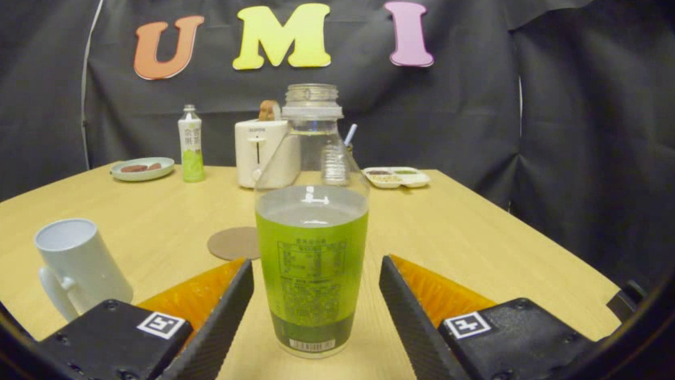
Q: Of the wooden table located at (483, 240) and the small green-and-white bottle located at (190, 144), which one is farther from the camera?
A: small green-and-white bottle
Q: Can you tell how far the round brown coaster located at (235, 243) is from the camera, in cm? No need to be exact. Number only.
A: 32
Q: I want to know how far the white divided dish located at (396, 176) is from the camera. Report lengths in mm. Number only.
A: 607
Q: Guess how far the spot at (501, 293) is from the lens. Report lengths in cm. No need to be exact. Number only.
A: 21
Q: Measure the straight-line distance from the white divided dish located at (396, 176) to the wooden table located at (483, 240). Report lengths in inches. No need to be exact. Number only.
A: 12
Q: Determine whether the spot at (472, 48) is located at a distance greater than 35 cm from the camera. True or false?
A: True
